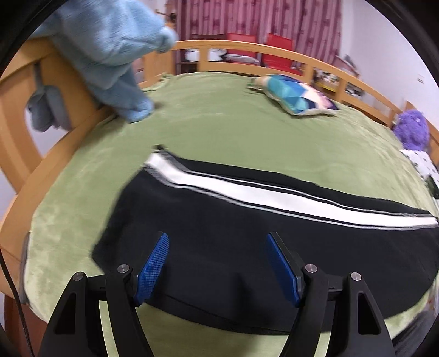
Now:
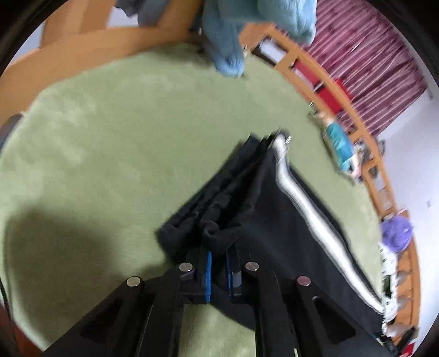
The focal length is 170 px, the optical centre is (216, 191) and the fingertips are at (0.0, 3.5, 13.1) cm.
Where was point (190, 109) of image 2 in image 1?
[108, 175]
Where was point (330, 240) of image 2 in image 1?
[274, 199]
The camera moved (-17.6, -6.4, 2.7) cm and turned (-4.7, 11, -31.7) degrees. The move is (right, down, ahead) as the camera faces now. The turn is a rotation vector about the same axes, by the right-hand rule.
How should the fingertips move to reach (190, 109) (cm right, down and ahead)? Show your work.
Match in image 1: (108, 175)
Lens distortion: too large to triangulate
Depth by eye ≈ 20.9 cm
Right of the camera ≈ -3.6 cm
Down from the camera ≈ -11.1 cm
Offset = (right, down, depth) - fingertips = (-3.6, -11.1, 20.9) - (0.0, 3.5, 13.1) = (-3.6, -14.6, 7.8) cm
If I closed now, would that point be between the fingertips? no
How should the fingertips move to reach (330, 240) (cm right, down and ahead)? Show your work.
Match in image 1: (274, 199)
Lens distortion: too large to triangulate
Depth by eye ≈ 23.2 cm
Right of the camera ≈ 19.3 cm
Down from the camera ≈ 8.4 cm
Offset = (right, down, depth) - fingertips = (19.3, 8.4, 23.2) - (0.0, 3.5, 13.1) = (19.3, 4.9, 10.1) cm
If I closed now, would that point be between the fingertips? no
